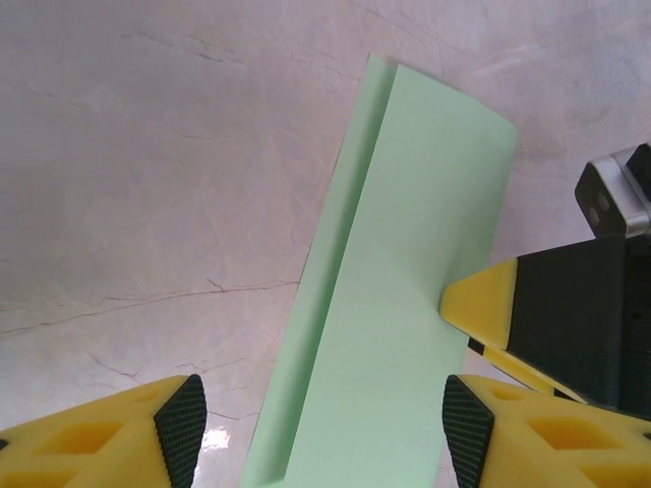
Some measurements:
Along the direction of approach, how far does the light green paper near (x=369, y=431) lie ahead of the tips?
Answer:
Around 7.0 cm forward.
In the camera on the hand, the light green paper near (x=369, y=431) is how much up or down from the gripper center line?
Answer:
9.9 cm down in the wrist view.
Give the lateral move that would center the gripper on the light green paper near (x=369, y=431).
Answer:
2.4 cm right, more or less.
